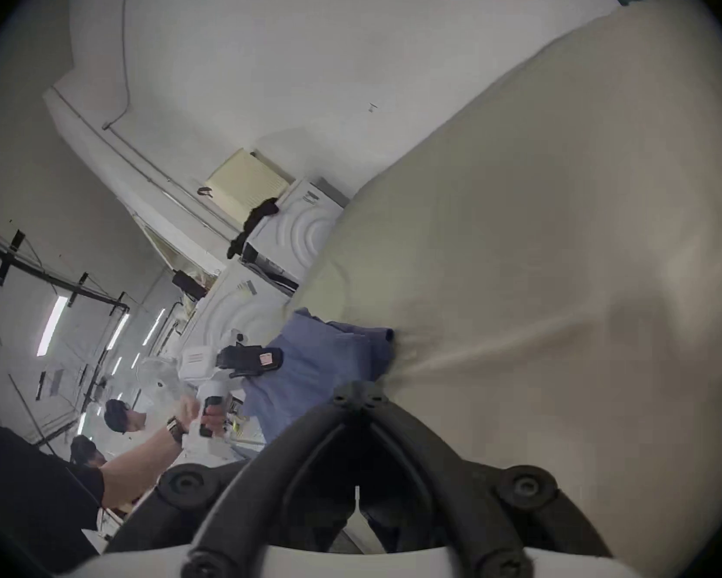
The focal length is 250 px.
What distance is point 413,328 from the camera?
0.864ft

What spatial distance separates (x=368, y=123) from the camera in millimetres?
1024

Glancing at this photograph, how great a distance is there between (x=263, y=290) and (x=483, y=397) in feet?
3.710

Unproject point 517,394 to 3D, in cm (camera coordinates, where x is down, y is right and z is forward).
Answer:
(6.9, 10.1, 12.9)

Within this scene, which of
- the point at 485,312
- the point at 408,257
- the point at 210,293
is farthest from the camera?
the point at 210,293

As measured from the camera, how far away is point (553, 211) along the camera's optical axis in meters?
0.175

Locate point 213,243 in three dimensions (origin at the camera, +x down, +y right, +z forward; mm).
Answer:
(-370, -1241, 1814)

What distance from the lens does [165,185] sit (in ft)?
5.285

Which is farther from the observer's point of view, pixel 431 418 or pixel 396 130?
pixel 396 130

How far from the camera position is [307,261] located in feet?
4.183

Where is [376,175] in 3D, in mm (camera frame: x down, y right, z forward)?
(-641, 89, 1293)

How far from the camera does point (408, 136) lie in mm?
1000

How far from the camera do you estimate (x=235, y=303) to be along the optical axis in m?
1.050

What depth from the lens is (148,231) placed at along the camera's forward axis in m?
2.316

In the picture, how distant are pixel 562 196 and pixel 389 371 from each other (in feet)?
0.821

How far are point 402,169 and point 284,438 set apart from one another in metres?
0.876

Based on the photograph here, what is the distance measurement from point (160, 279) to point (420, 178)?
254.26 inches

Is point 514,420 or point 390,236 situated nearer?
point 514,420

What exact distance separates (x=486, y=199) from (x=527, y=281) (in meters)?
0.155

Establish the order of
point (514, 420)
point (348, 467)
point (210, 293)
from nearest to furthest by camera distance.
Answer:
point (348, 467), point (514, 420), point (210, 293)

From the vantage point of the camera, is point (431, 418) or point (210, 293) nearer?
point (431, 418)

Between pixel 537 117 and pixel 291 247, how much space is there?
1.175 meters

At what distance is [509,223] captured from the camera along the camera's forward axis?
0.723ft
